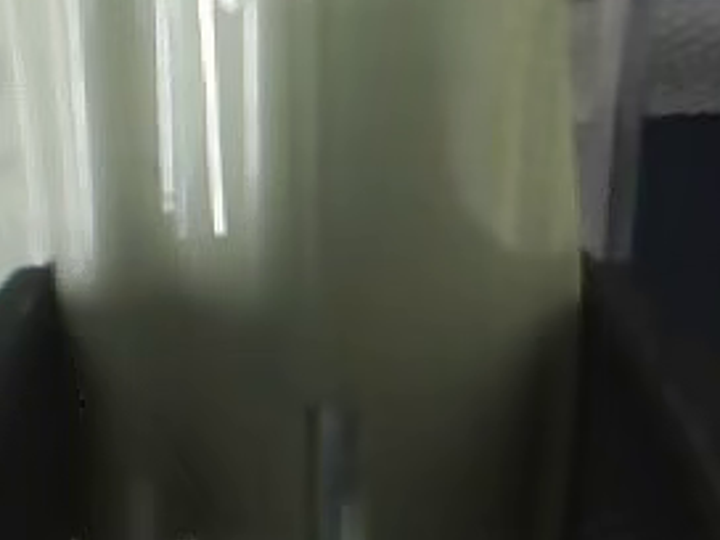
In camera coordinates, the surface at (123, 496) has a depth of 4.1 in.
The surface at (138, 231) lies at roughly 3.7 in from the camera.
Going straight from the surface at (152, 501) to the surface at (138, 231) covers 0.9 in.
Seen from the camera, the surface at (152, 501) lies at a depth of 4.0 in.
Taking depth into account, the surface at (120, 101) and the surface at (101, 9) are 0.3 in apart.
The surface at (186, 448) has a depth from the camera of 3.9 in.
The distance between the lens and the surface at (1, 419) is 3.6 in.
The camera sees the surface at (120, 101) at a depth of 3.5 in.
